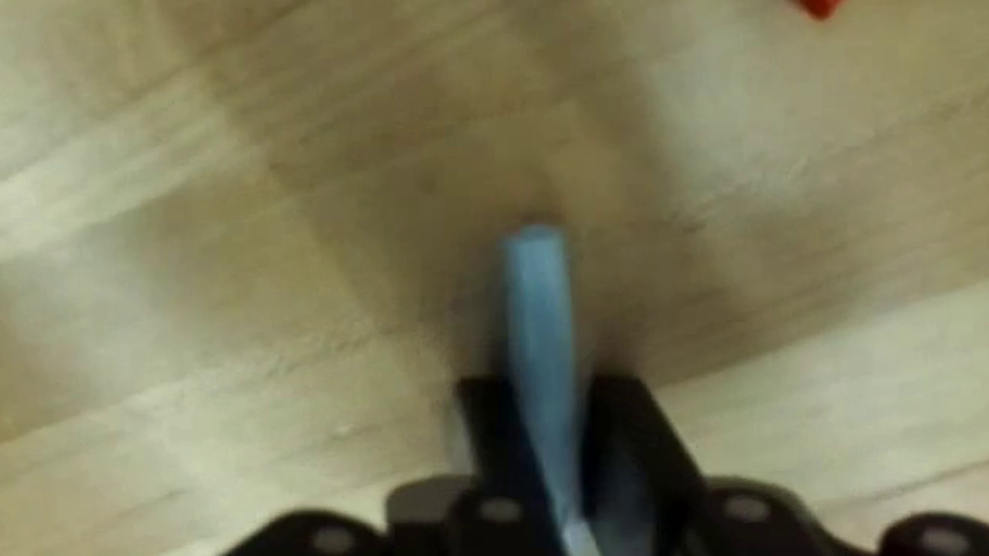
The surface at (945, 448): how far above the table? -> 0.0 inches
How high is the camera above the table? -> 6.1 inches
